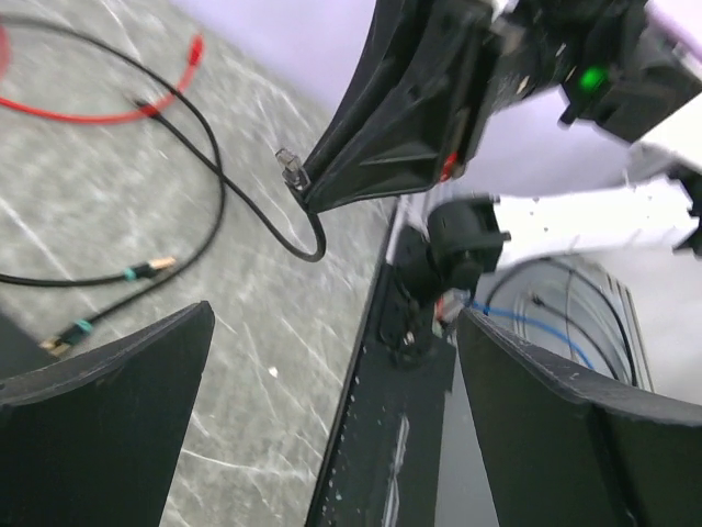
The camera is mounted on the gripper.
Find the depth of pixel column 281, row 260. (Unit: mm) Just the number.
476
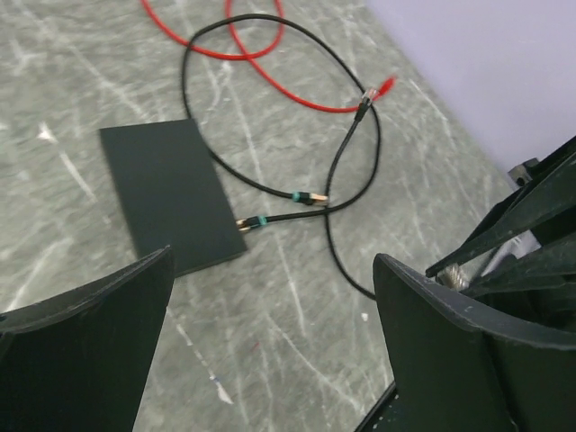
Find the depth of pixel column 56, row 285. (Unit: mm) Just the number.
296
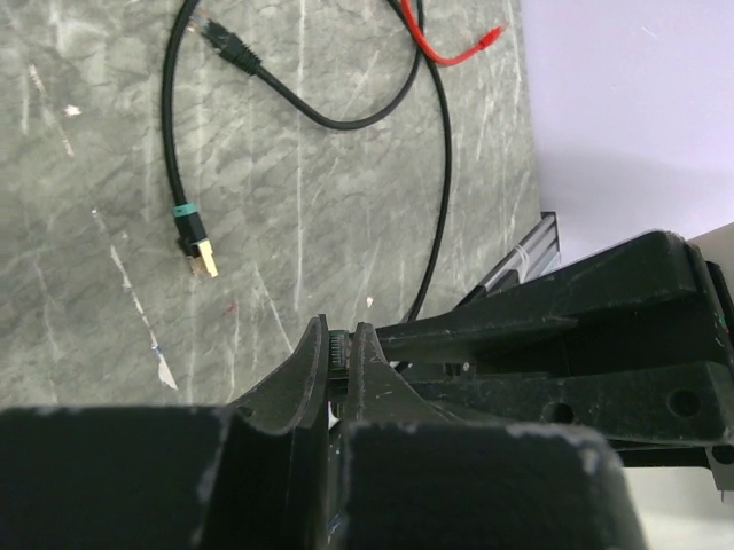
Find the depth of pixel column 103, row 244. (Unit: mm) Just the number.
220
